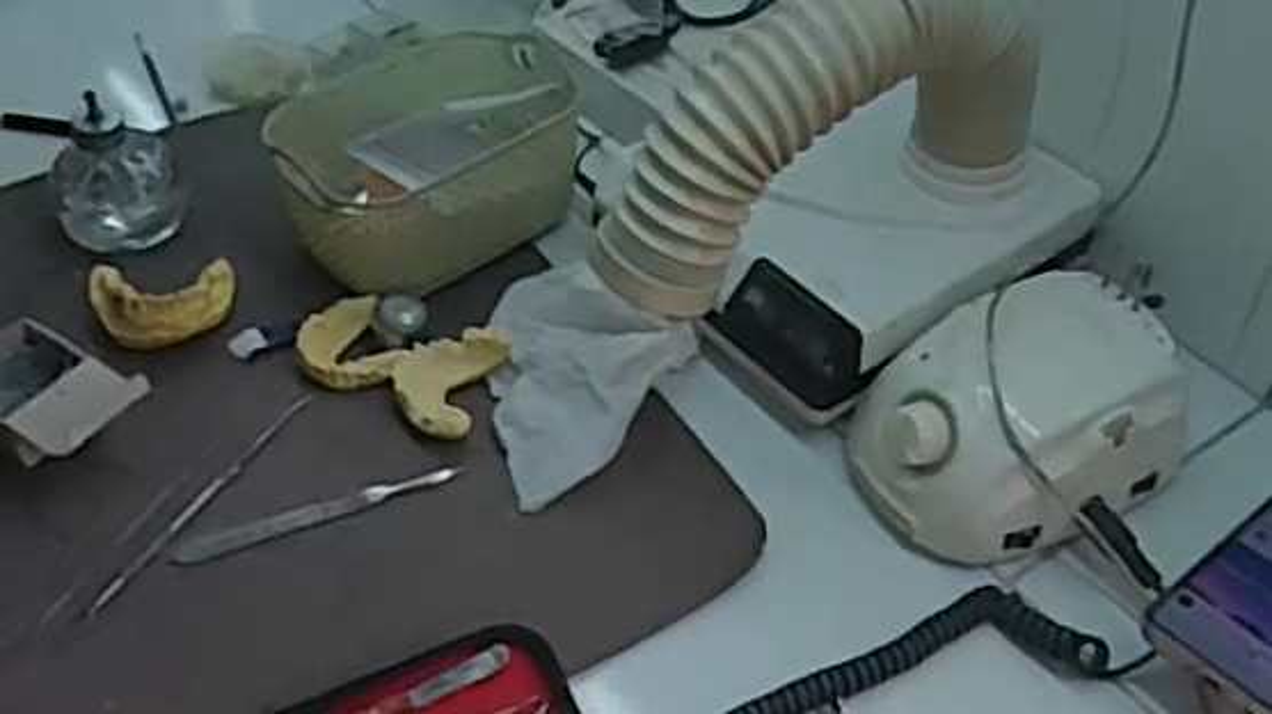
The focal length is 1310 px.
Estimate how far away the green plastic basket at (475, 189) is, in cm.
74.2
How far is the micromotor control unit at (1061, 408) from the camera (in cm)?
61.8
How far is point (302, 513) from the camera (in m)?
0.63
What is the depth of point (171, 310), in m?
0.69
